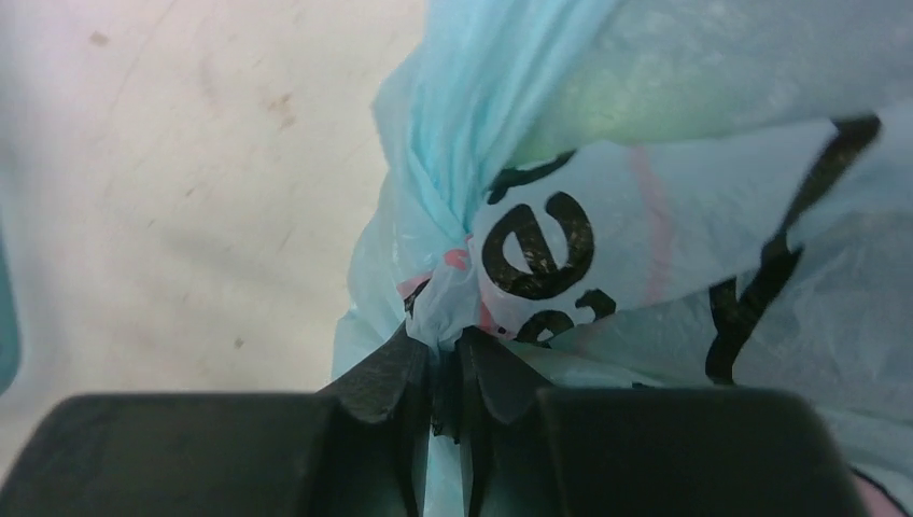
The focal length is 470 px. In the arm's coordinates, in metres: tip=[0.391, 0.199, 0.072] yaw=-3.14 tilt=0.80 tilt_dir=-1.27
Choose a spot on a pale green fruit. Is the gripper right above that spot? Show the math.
Pale green fruit: pixel (645, 97)
Spot straight below the gripper: (487, 281)
Error right in the picture: about 0.063 m
Error up in the picture: about 0.077 m
Picture right, in the arm's axes = (cos(yaw), sin(yaw)) = (cos(-3.14), sin(-3.14)) = (-1.000, -0.002)
Picture up, in the arm's axes = (-sin(yaw), cos(yaw)) = (0.002, -1.000)
Move = error right * picture right + error up * picture up = 0.063 * (-1.000, -0.002) + 0.077 * (0.002, -1.000) = (-0.063, -0.077) m
Target = tip + move = (0.391, 0.199) + (-0.063, -0.077) = (0.328, 0.122) m
Length of the move = sqrt((-0.063)^2 + (-0.077)^2) = 0.099 m
Lined up (within 0.02 m)? 0.099 >= 0.02, so no
